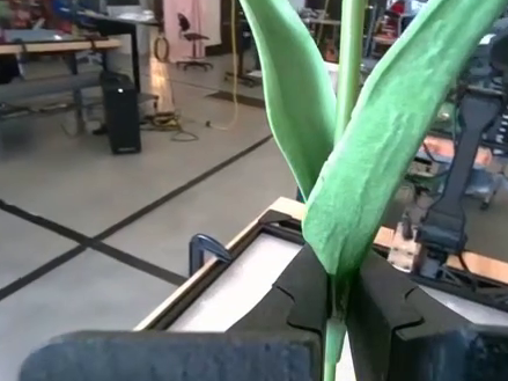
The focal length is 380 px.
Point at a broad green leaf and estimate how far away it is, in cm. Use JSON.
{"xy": [296, 82], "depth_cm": 9.7}
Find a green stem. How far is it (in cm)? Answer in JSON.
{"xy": [348, 56], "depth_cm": 8.6}
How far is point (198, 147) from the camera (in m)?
3.602
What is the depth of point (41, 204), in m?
2.441
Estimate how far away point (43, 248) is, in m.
2.050
